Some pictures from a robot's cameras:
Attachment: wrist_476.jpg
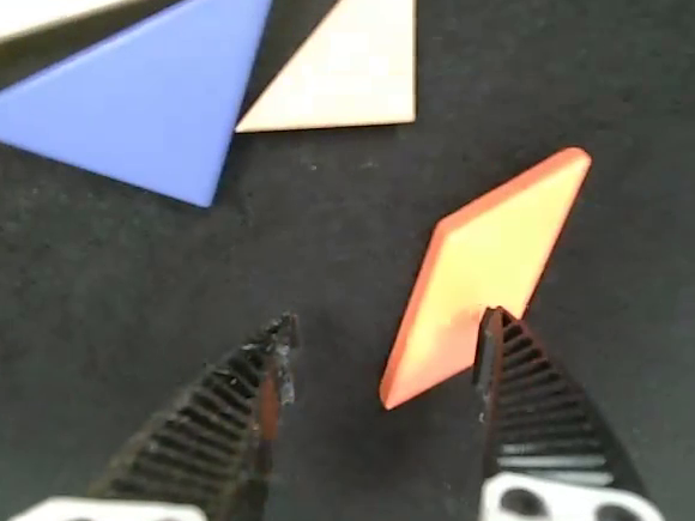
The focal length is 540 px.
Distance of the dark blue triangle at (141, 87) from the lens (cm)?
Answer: 10.3
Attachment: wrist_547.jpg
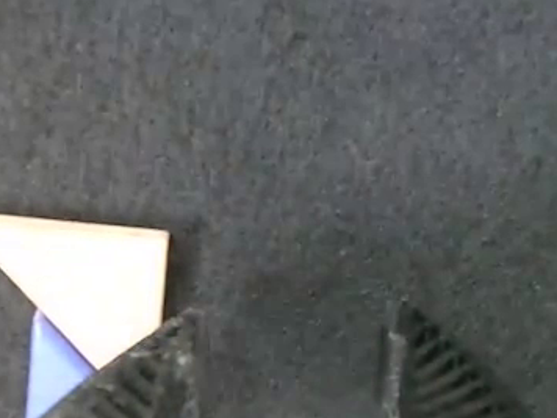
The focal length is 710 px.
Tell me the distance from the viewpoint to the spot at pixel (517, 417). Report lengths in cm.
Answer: 9.5
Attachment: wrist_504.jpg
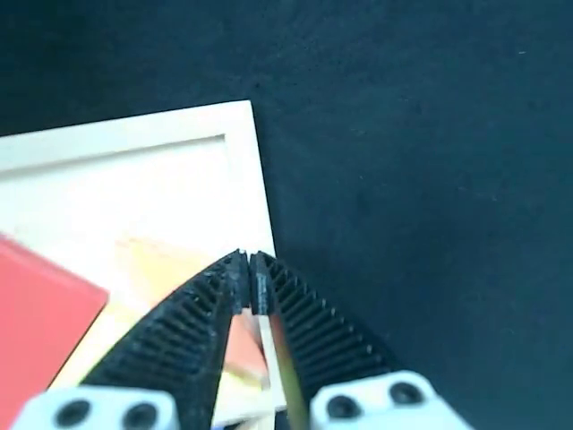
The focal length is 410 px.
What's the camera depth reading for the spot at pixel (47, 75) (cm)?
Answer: 13.4
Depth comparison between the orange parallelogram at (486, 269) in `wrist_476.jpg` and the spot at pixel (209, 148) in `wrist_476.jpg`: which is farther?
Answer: orange parallelogram at (486, 269) in `wrist_476.jpg`
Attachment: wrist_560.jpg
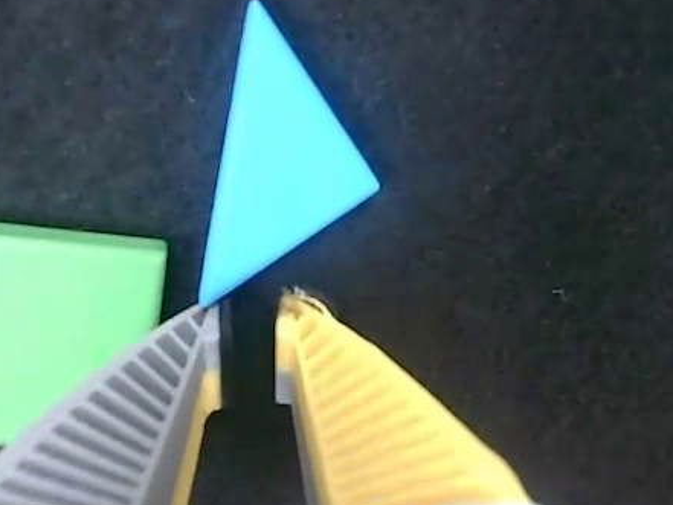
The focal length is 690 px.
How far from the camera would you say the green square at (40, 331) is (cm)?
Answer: 10.6
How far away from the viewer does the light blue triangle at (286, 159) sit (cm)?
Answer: 10.5
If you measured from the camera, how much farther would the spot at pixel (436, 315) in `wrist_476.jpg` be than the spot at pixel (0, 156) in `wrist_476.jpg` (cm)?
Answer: 2.4
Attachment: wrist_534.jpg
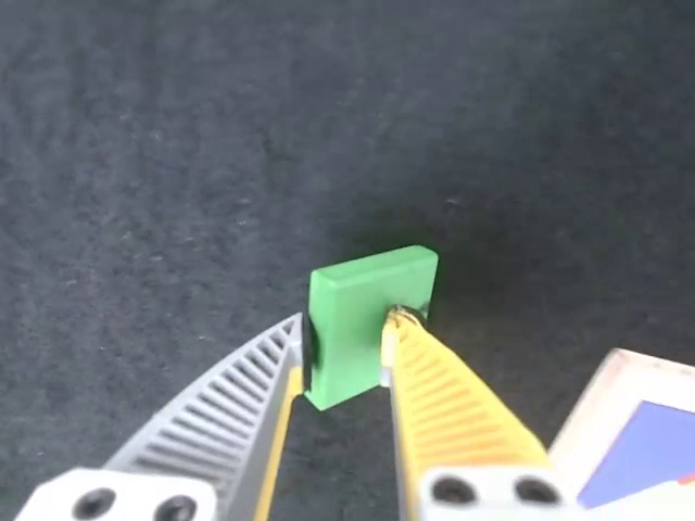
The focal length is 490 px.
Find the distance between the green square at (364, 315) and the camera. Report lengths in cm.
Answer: 11.5
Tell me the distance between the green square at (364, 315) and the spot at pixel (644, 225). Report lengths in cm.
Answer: 7.1
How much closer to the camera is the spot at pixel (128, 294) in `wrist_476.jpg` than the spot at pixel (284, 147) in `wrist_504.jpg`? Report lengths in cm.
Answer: 2.6
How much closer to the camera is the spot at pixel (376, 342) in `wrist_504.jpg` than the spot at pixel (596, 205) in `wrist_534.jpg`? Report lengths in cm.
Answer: 2.7
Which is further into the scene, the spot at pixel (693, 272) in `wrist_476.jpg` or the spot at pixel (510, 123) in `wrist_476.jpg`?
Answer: spot at pixel (693, 272) in `wrist_476.jpg`
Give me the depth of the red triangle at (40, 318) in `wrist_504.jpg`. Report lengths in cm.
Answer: 14.3
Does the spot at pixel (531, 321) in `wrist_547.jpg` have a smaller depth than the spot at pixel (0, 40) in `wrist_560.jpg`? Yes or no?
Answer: No.
